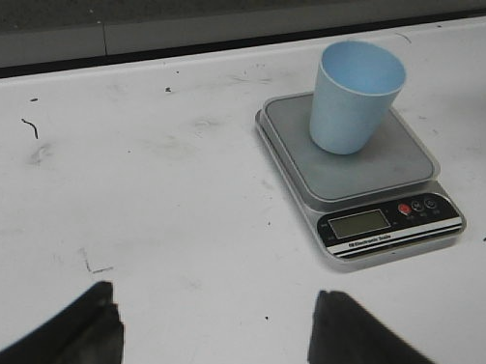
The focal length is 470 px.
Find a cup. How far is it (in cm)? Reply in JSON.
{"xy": [359, 77], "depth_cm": 44.7}
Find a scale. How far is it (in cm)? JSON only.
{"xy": [375, 207], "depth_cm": 44.2}
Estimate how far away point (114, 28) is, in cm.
54.6
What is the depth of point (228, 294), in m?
0.398
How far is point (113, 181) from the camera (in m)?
0.463
